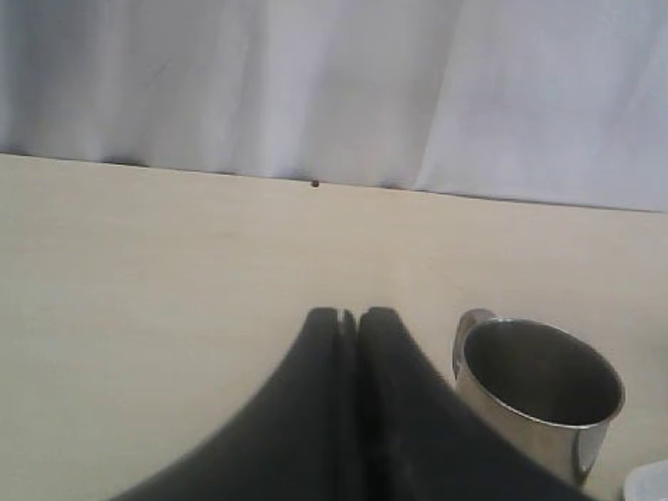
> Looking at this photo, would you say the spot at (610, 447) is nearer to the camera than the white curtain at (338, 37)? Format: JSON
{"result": true}
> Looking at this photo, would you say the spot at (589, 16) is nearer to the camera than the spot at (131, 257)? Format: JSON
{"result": false}
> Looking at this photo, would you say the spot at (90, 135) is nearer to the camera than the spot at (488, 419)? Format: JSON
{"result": false}
